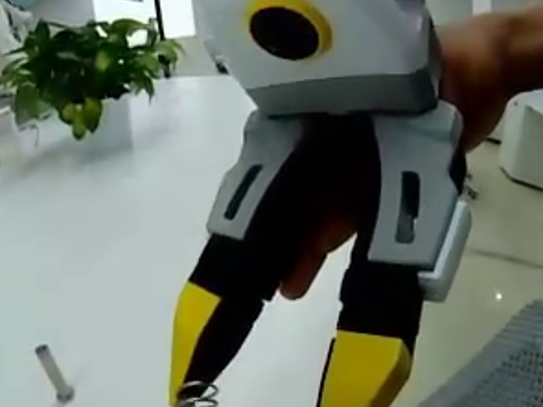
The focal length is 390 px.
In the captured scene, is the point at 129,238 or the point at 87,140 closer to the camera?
the point at 129,238

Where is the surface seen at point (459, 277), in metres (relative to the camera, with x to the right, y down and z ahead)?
(0.965, 0.305, 1.806)

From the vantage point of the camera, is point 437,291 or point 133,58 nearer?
point 437,291

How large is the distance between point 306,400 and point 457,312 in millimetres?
1567

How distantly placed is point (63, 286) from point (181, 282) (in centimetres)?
13.9

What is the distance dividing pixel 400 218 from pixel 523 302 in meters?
2.020

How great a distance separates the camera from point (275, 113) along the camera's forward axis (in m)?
0.163

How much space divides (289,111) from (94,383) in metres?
0.263

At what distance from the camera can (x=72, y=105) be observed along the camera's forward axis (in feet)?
2.288

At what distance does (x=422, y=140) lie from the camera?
0.422 ft

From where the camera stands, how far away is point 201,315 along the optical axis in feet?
0.444

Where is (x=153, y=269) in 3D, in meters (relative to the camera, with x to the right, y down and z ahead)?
(-0.131, 0.072, 0.417)

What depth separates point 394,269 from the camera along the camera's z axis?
113mm

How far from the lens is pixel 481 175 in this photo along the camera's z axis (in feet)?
10.293

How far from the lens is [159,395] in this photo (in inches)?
10.50

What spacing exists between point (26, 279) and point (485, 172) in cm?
368.4

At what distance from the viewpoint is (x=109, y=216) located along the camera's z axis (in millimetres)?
539

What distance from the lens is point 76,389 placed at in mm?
263

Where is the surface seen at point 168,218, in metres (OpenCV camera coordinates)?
(-0.141, 0.018, 0.527)

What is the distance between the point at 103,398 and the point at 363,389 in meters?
0.246

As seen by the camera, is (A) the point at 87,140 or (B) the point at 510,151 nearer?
(A) the point at 87,140

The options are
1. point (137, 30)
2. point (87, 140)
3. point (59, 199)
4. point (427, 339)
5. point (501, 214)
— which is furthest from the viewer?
point (501, 214)

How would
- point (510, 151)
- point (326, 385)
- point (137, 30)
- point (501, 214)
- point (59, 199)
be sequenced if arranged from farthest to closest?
1. point (510, 151)
2. point (501, 214)
3. point (137, 30)
4. point (59, 199)
5. point (326, 385)
